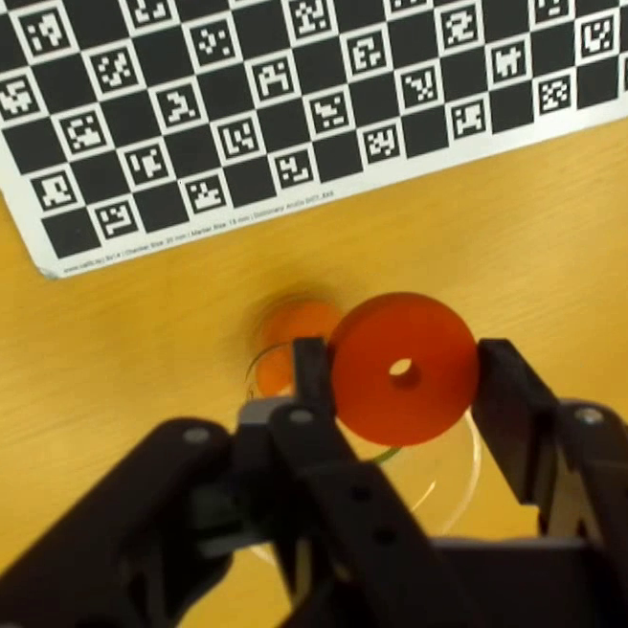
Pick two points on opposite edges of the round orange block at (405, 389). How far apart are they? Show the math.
Real size ≈ 3.5 cm
Edges: (400, 293), (408, 446)
Size in the image = √((408 − 400)² + (446 − 293)²) = 153 px
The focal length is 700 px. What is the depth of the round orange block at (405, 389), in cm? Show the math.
Distance = focal length × real size / size in the image = 700 × 3.5 / 153 = 16.0 cm
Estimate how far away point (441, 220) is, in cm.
33.5
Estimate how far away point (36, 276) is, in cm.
31.5
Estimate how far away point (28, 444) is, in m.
0.35
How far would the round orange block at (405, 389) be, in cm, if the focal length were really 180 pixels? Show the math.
Distance = focal length × real size / size in the image = 180 × 3.5 / 153 = 4.1 cm
